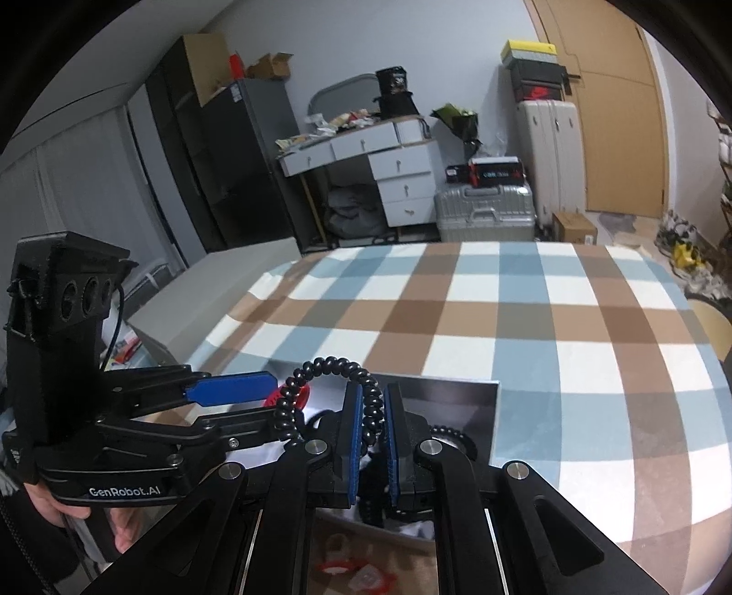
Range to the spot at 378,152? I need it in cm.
135.4 cm
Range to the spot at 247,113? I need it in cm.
135.2 cm
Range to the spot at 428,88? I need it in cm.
134.8 cm
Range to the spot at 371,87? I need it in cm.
140.1 cm
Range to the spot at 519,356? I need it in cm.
23.4 cm
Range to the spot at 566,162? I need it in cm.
97.2 cm
